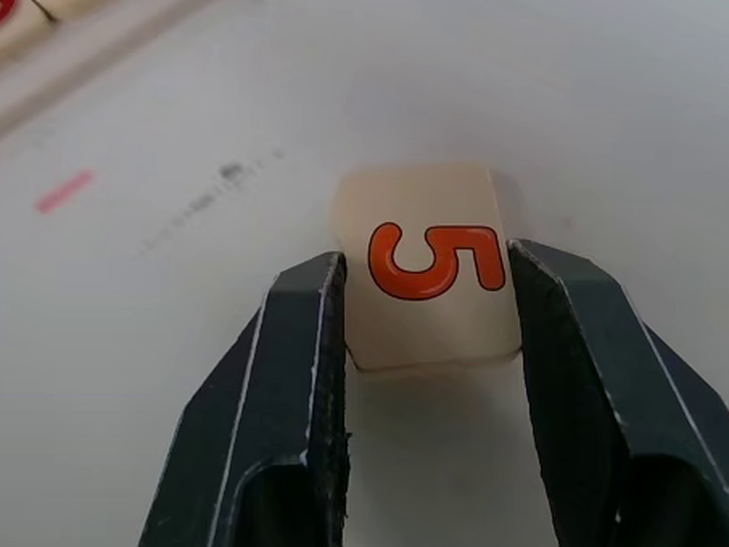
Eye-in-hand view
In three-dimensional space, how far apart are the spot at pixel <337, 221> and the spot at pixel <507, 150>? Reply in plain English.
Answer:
Roughly 1.5 inches.
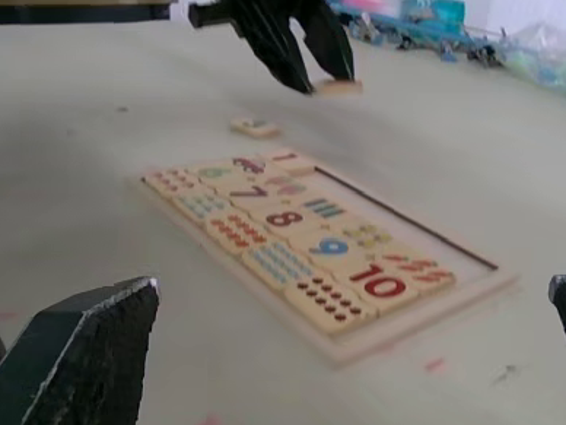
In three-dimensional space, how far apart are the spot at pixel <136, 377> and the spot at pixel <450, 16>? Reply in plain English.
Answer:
Roughly 35.8 inches.
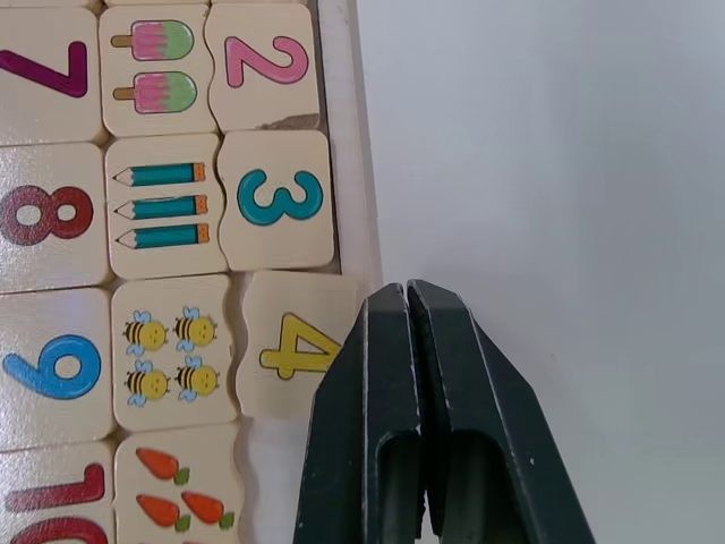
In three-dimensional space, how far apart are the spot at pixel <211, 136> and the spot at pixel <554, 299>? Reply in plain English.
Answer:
Roughly 3.9 inches.
